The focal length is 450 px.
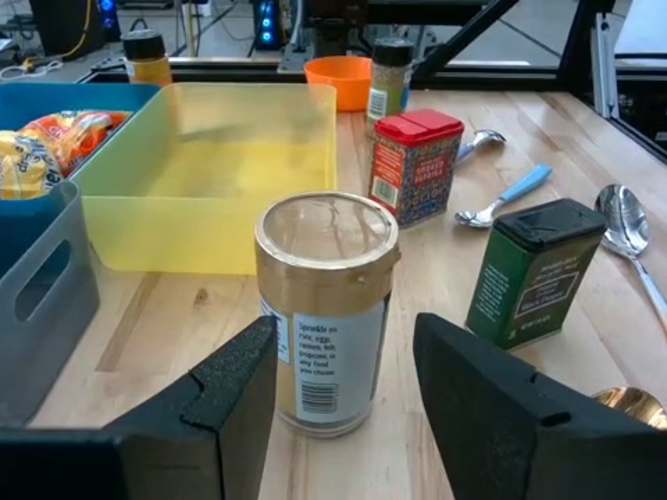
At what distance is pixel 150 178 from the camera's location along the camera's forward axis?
1.416 feet

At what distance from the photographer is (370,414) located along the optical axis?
9.55 inches

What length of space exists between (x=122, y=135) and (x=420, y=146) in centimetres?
24.7

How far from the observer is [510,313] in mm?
261

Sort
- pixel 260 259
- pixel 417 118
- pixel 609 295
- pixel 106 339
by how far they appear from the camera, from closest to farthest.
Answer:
pixel 260 259, pixel 106 339, pixel 609 295, pixel 417 118

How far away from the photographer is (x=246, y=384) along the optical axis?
0.235ft

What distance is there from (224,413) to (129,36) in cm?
52.8

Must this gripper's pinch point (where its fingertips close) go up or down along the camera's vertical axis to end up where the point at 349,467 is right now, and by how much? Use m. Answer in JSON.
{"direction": "down", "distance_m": 0.086}

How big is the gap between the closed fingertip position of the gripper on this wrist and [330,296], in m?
0.060

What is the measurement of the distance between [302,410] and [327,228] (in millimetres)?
92

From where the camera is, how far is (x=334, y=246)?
0.580ft

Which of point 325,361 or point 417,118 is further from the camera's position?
point 417,118

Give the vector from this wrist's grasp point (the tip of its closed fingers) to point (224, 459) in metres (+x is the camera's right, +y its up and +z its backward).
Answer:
(-0.019, -0.009, 0.048)

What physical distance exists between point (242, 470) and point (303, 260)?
9.9 cm

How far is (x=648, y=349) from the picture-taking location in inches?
11.38

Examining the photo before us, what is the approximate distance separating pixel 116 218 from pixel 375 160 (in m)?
0.206

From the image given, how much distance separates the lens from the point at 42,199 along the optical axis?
27.7 cm

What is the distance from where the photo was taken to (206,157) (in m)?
0.490

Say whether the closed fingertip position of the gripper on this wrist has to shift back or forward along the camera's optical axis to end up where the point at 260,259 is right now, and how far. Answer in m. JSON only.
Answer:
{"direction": "forward", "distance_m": 0.064}

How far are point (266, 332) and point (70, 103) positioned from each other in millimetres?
510

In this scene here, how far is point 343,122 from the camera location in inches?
22.82

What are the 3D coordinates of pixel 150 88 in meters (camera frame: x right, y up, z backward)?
(-0.197, 0.174, -0.473)

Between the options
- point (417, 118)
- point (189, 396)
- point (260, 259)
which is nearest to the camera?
point (189, 396)

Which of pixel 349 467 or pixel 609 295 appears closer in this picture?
pixel 349 467

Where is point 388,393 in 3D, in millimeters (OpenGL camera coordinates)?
(30, -81, -254)

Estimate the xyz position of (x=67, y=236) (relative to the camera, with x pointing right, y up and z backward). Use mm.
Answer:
(-152, 8, -246)

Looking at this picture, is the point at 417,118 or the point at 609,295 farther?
the point at 417,118
